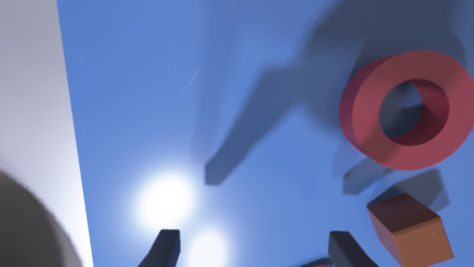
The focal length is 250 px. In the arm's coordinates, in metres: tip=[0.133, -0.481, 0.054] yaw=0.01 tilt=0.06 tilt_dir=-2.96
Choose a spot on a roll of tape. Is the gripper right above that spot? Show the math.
Roll of tape: at (435, 119)
Spot straight below the gripper: (253, 207)
Offset right in the picture ≈ 0.089 m
Offset up in the picture ≈ 0.057 m
Picture right, in the arm's axes = (cos(yaw), sin(yaw)) = (cos(0.01), sin(0.01)) = (1.000, 0.010)
Picture up, in the arm's axes = (-sin(yaw), cos(yaw)) = (-0.010, 1.000)
Move = offset right × picture right + offset up × picture up = 0.089 × (1.000, 0.010) + 0.057 × (-0.010, 1.000) = (0.088, 0.058) m
Target = tip + move = (0.133, -0.481) + (0.088, 0.058) = (0.221, -0.423) m
Distance to move = √(0.088² + 0.058²) = 0.105 m
Lined up (within 0.02 m)? 0.105 ≥ 0.02, so no
